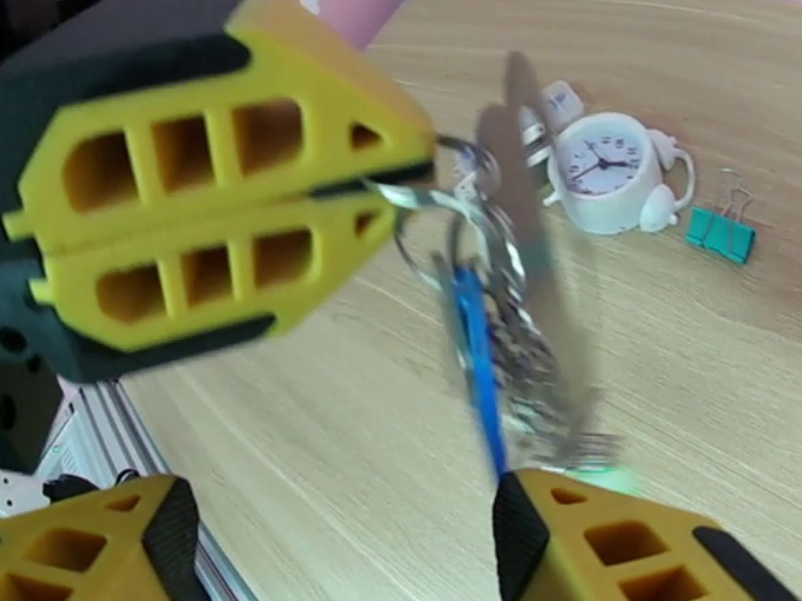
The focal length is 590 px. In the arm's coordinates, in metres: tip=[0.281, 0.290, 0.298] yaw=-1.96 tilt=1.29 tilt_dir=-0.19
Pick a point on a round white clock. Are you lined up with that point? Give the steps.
Round white clock: at (607, 163)
Spot straight below the gripper: (612, 572)
Offset right in the picture ~ 0.071 m
Offset up in the picture ~ 0.277 m
Picture right, in the arm's axes = (cos(yaw), sin(yaw)) = (cos(-1.96), sin(-1.96)) = (-0.379, -0.925)
Picture up, in the arm's axes = (-sin(yaw), cos(yaw)) = (0.925, -0.379)
Move = offset right * picture right + offset up * picture up = 0.071 * (-0.379, -0.925) + 0.277 * (0.925, -0.379) = (0.229, -0.171) m
Target = tip + move = (0.281, 0.290) + (0.229, -0.171) = (0.510, 0.119) m
Distance to move = sqrt(0.229**2 + (-0.171)**2) = 0.286 m
Lined up (within 0.02 m)? 0.286 >= 0.02, so no
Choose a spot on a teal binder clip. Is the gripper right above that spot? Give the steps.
Teal binder clip: at (719, 231)
Spot straight below the gripper: (612, 572)
Offset right in the picture ~ 0.129 m
Offset up in the picture ~ 0.191 m
Picture right, in the arm's axes = (cos(yaw), sin(yaw)) = (cos(-1.96), sin(-1.96)) = (-0.379, -0.925)
Picture up, in the arm's axes = (-sin(yaw), cos(yaw)) = (0.925, -0.379)
Move = offset right * picture right + offset up * picture up = 0.129 * (-0.379, -0.925) + 0.191 * (0.925, -0.379) = (0.128, -0.192) m
Target = tip + move = (0.281, 0.290) + (0.128, -0.192) = (0.409, 0.098) m
Distance to move = sqrt(0.128**2 + (-0.192)**2) = 0.231 m
Lined up (within 0.02 m)? 0.231 >= 0.02, so no
